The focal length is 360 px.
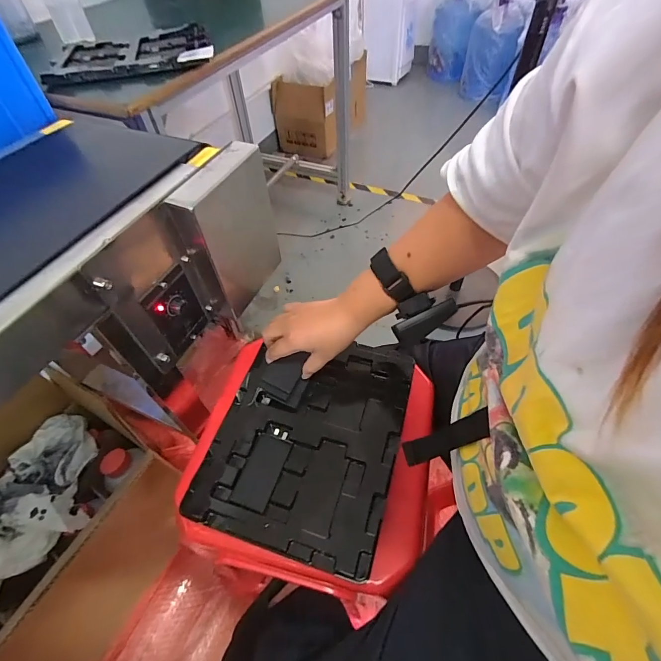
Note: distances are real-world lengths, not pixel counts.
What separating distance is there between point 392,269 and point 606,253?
231 mm

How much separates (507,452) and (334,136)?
1.999 metres

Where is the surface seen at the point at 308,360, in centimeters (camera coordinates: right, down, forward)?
(-2.7, 3.8, 45.7)

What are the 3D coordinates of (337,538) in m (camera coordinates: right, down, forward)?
(0.008, 0.220, 0.383)

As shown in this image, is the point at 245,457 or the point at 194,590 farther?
the point at 194,590

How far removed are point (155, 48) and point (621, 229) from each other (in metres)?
0.849

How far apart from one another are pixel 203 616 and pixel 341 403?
2.118 feet

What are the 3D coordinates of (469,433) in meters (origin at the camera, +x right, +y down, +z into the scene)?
(0.122, 0.091, 0.318)

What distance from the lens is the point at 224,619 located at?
761 millimetres

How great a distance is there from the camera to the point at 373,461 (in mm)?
433

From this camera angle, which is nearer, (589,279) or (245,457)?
(589,279)

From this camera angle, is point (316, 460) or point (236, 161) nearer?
point (236, 161)

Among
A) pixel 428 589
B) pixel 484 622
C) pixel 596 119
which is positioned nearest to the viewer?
pixel 596 119

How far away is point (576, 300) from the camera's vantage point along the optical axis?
184 millimetres

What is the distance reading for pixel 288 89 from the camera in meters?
1.751

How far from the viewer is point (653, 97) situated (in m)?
0.159

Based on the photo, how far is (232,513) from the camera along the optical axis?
406 mm

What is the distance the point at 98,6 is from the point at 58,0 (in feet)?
1.444

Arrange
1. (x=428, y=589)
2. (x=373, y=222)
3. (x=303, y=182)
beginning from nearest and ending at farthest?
(x=428, y=589) < (x=373, y=222) < (x=303, y=182)

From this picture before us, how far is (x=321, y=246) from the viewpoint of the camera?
1502mm

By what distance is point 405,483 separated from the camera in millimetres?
441

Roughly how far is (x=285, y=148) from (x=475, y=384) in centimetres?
198.6

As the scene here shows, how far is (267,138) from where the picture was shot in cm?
197.5
